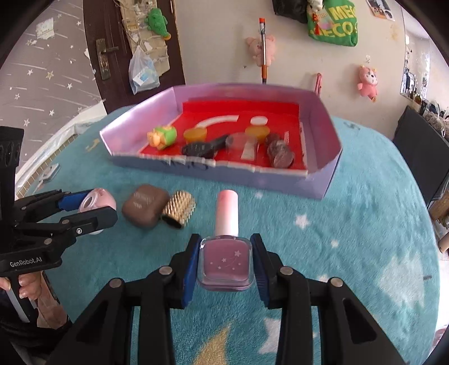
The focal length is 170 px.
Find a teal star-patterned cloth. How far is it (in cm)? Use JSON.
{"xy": [351, 239], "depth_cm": 13.1}
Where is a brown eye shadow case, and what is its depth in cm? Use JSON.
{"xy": [144, 208], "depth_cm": 16.0}
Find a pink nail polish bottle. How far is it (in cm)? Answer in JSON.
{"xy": [224, 250], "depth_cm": 10.3}
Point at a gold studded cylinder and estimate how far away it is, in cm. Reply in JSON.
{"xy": [180, 209], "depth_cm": 15.1}
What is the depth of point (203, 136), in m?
0.247
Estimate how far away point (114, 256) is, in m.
0.142
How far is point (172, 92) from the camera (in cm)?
33.5
